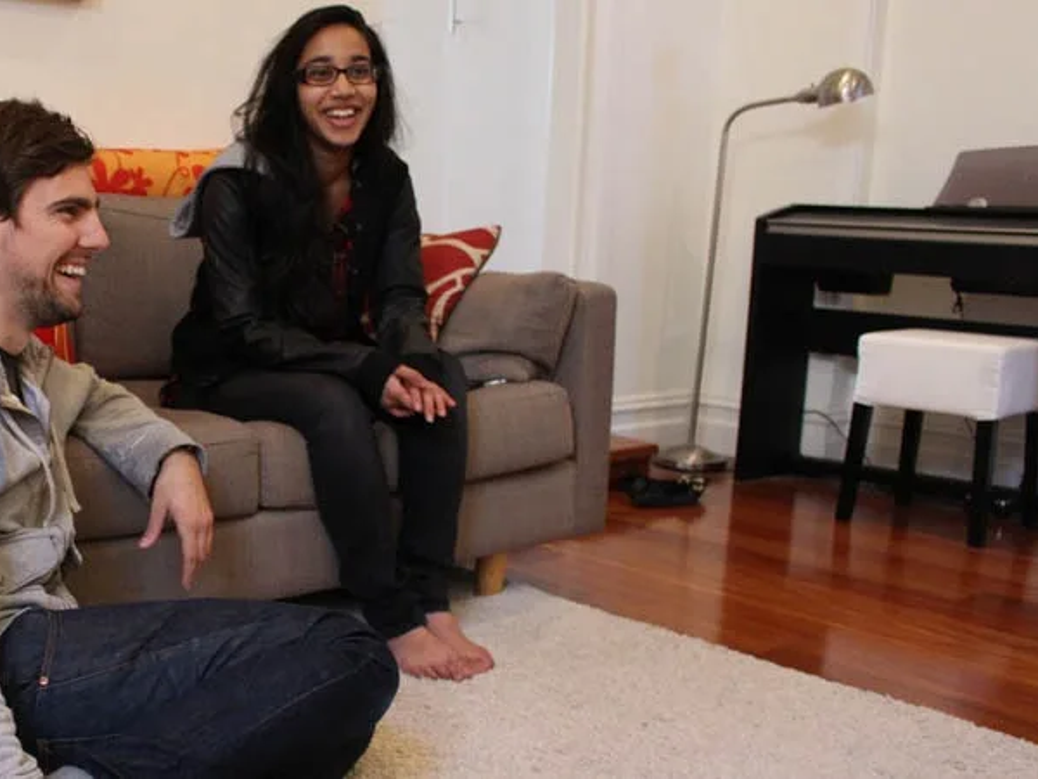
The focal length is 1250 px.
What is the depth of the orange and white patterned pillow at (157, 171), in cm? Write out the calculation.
Endpoints: (93, 164), (209, 166)
Physical size ≈ 24.4 cm
Apparent size = √((209 - 93)² + (166 - 164)²) = 116 px
Distance = focal length · physical size / apparent size = 1250 · 24.4 / 116 = 262.9 cm
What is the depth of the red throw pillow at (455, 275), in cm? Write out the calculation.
Endpoints: (438, 234), (438, 337)
Physical size ≈ 20.3 cm
Apparent size = 337 - 234 = 103 px
Distance = focal length · physical size / apparent size = 1250 · 20.3 / 103 = 246.4 cm
